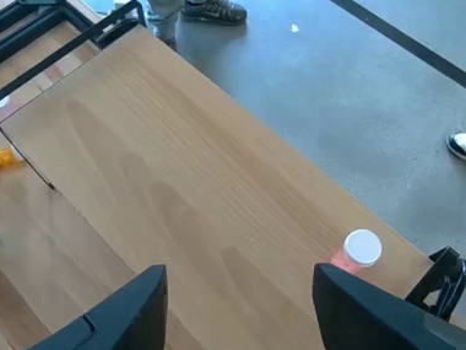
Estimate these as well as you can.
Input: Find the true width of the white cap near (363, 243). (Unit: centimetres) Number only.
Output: 2.6
